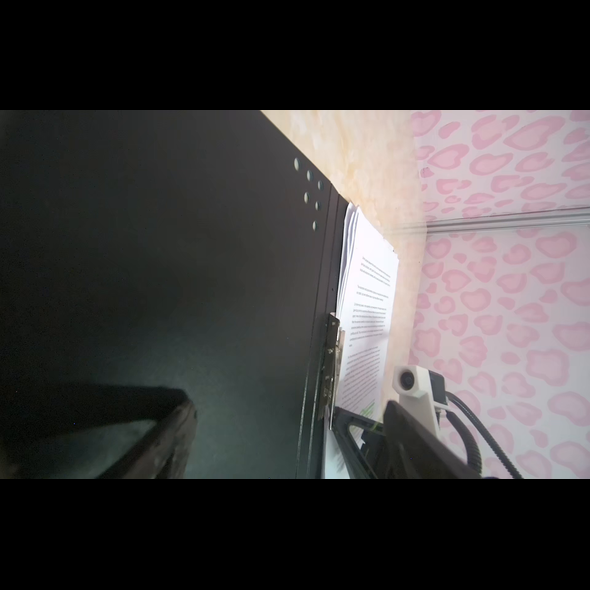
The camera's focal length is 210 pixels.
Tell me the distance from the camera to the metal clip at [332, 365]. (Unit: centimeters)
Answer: 19.7cm
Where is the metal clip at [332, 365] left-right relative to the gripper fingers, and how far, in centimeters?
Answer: right 4.4cm
